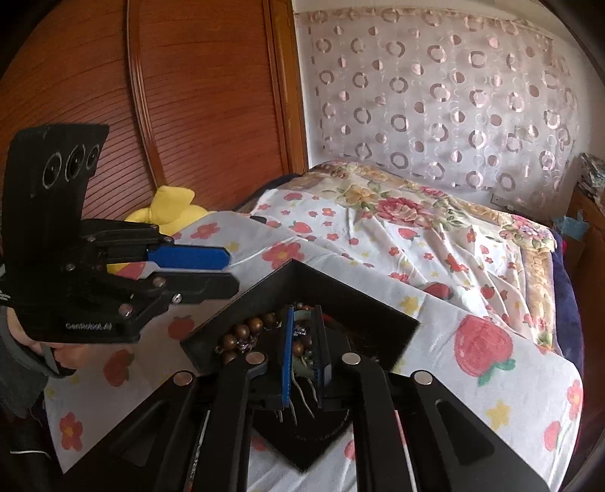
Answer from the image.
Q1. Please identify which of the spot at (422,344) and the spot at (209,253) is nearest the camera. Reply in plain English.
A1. The spot at (209,253) is nearer.

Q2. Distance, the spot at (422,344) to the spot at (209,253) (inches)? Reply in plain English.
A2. About 8.0 inches.

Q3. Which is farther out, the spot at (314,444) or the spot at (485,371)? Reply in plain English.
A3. The farther one is the spot at (485,371).

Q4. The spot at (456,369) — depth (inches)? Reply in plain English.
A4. Roughly 6.3 inches.

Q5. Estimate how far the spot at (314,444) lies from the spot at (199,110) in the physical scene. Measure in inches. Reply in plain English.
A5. Around 40.1 inches, point to point.

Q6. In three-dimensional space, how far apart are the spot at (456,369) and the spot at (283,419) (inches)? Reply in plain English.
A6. About 6.2 inches apart.

